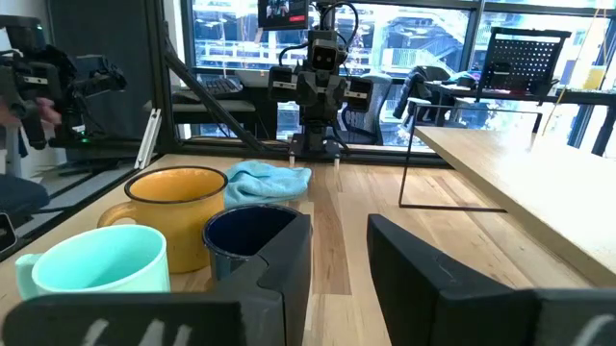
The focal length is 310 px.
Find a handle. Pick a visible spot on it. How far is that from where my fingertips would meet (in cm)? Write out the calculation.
Where the fingertips would meet: at (343, 226), depth ≈ 10.9 cm
Handle: at (125, 210), depth ≈ 32.7 cm
Ahead = object depth - fingertip depth = 32.7 - 10.9 = 21.8 cm
Right of the fingertips ≈ -20.8 cm
Down from the fingertips ≈ 2.1 cm
Straight-line distance = √(ahead² + right² + down²) = √(21.8² + (-20.8)² + 2.1²) = 30.2 cm
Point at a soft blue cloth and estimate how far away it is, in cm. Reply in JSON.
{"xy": [264, 183], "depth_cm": 53.7}
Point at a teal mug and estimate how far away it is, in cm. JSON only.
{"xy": [108, 260], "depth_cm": 27.2}
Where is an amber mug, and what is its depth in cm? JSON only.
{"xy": [187, 207], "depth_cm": 32.6}
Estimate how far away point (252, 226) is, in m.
0.325
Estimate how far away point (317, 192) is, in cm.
59.2
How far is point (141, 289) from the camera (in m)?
0.235
